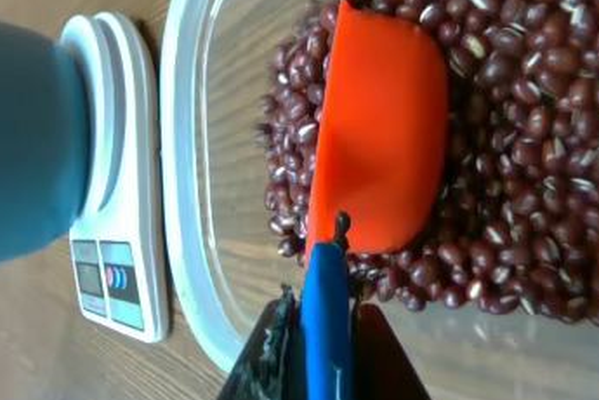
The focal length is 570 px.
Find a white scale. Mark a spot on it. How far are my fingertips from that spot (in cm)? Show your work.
Where the fingertips would meet: at (341, 331), depth ≈ 9.5 cm
White scale: at (117, 225), depth ≈ 35.6 cm
Ahead = object depth - fingertip depth = 35.6 - 9.5 = 26.1 cm
Right of the fingertips ≈ -14.3 cm
Down from the fingertips ≈ 2.9 cm
Distance = sqrt(ahead^2 + right^2 + down^2) = sqrt(26.1^2 + (-14.3)^2 + 2.9^2) = 29.9 cm
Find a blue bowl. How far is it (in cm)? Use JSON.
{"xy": [18, 129], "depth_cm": 30.8}
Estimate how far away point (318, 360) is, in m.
0.07
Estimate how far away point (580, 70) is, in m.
0.12
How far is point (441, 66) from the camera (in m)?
0.14
